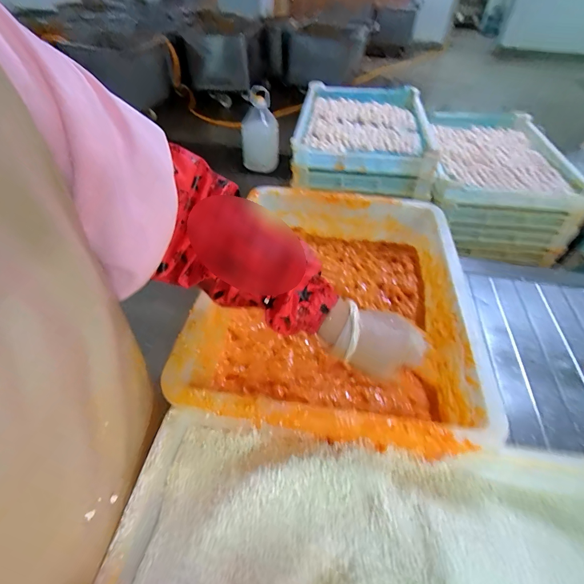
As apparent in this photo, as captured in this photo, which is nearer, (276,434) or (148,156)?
(148,156)

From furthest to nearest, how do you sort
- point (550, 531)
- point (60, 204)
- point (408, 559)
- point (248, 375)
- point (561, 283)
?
point (561, 283)
point (248, 375)
point (550, 531)
point (408, 559)
point (60, 204)

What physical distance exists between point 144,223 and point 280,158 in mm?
2569

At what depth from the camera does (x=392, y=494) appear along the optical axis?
0.355 metres

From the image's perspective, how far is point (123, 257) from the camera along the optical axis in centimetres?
30.6

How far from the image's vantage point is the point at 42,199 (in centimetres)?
21.9

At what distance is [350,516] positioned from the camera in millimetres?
348

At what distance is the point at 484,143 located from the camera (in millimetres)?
1224

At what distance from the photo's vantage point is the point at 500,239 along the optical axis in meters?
1.014

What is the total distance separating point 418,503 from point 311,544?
0.366 feet

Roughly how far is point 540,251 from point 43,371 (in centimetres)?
119.0

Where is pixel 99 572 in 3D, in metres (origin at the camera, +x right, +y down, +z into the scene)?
(-0.160, 0.233, 0.294)

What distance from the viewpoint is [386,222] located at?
2.397 feet

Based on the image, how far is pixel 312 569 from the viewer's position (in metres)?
0.327

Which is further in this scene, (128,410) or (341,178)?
(341,178)

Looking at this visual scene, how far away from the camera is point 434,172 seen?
93.1 cm

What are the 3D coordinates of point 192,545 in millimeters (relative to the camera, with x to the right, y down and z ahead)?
(-93, 237, 331)

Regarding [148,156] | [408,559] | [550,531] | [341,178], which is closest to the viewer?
[148,156]

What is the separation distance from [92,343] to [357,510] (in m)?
0.290

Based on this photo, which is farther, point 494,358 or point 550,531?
point 494,358

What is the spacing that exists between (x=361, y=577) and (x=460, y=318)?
337 mm

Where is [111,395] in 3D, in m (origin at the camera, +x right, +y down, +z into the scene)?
(-0.149, 0.085, 0.294)

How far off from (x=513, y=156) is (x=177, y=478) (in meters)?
1.314
